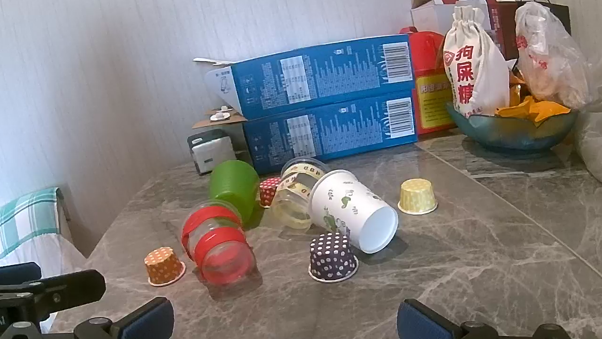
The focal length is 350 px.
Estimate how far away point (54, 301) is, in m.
0.148
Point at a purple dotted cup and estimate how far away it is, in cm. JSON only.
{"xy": [332, 258], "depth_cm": 32.2}
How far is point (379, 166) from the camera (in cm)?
55.4
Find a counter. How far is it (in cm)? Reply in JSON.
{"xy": [503, 262], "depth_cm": 28.4}
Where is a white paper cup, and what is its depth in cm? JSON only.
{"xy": [352, 209], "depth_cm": 33.8}
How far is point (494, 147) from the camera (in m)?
0.480
